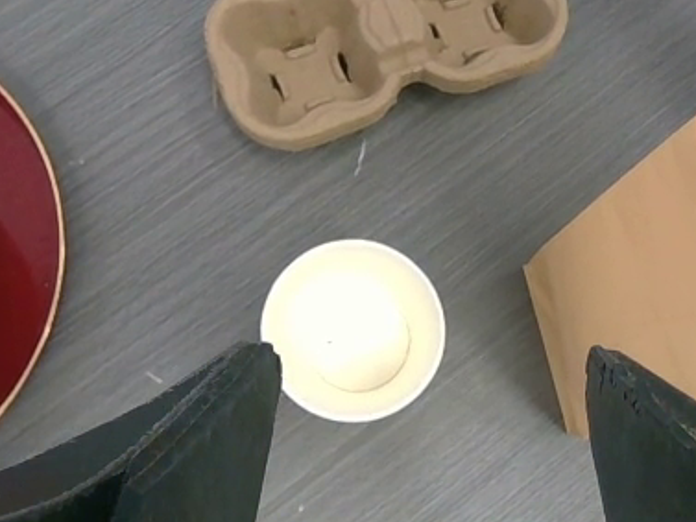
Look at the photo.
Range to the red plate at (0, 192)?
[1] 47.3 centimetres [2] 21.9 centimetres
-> 1
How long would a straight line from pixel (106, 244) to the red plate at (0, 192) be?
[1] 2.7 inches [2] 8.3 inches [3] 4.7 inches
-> 1
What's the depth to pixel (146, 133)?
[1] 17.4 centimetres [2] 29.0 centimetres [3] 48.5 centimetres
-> 3
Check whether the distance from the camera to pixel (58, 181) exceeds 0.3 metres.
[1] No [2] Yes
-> 2
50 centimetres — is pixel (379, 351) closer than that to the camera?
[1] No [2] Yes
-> 2
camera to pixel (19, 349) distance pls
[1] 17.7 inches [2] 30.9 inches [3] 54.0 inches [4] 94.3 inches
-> 1
